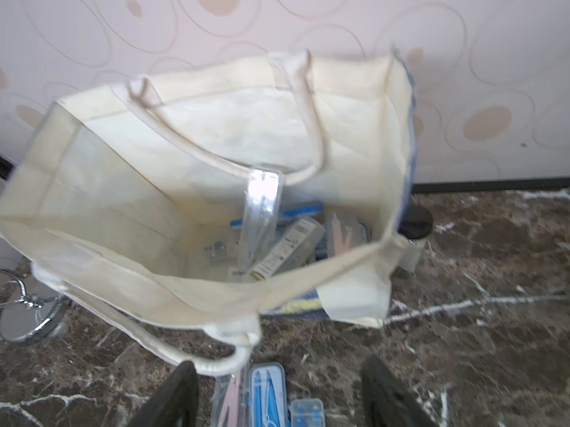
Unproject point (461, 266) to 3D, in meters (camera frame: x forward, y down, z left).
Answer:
(0.392, 0.072, -0.256)

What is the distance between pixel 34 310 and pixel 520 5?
0.85 metres

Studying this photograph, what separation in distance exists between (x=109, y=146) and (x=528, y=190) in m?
0.61

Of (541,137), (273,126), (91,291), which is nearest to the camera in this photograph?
(91,291)

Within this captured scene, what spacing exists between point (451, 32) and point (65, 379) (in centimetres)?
73.3

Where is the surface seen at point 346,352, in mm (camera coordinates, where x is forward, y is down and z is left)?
(366, 179, -85)

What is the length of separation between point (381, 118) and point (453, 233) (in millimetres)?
279

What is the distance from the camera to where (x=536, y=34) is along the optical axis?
30.6cm

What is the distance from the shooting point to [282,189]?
0.35 metres

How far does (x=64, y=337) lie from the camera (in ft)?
1.57

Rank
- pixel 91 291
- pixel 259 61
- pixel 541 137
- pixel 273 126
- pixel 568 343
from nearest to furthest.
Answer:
pixel 91 291 < pixel 259 61 < pixel 273 126 < pixel 568 343 < pixel 541 137

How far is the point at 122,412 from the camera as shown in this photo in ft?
1.27

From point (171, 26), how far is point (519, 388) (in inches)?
23.16

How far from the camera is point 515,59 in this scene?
12.89 inches

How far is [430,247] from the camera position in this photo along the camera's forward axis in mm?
416

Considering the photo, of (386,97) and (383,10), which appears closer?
(386,97)

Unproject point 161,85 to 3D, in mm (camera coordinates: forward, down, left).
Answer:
(258, -116, 120)

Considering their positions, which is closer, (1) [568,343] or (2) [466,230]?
(1) [568,343]

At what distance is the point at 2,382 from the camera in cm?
45.8

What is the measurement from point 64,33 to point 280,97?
34.7 cm

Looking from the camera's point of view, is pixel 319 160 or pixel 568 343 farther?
pixel 568 343

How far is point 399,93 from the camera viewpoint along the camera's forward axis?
0.19m

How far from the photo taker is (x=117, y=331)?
1.505ft
